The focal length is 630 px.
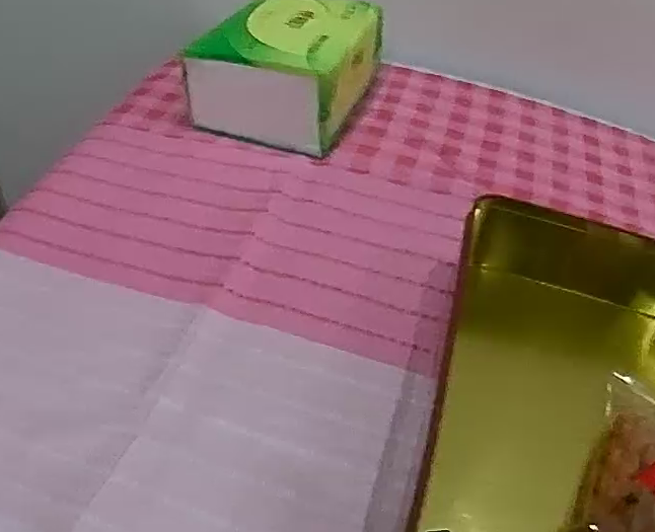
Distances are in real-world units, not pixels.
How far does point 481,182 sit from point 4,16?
20.90 inches

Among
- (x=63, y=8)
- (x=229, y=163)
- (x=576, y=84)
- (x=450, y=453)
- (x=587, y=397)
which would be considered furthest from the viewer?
(x=63, y=8)

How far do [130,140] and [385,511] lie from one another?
0.960ft

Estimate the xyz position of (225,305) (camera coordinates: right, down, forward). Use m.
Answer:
(-0.049, 0.019, 0.297)

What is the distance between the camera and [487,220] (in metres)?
0.30

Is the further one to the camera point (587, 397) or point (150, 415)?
point (587, 397)

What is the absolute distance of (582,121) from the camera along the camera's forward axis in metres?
0.47

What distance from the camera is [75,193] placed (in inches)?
14.00

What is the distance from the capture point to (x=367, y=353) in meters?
0.28

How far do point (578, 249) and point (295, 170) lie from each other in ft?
0.57

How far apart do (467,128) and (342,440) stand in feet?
0.89

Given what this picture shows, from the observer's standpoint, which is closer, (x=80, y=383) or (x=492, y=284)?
(x=80, y=383)

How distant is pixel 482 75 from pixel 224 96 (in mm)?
223

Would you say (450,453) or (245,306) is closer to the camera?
(450,453)

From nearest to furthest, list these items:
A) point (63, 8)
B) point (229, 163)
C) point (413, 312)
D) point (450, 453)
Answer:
point (450, 453)
point (413, 312)
point (229, 163)
point (63, 8)

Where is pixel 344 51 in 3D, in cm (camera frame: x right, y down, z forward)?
(1.5, -13.7, 38.2)

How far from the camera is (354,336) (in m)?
0.29

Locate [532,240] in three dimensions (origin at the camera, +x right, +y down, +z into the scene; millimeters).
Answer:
(104, -15, 303)

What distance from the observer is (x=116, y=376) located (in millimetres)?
263

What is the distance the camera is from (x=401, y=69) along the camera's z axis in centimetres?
49.6

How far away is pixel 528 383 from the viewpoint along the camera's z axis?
0.27 m

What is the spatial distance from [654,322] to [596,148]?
17.5cm

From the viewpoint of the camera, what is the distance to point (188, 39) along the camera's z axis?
55.0 centimetres
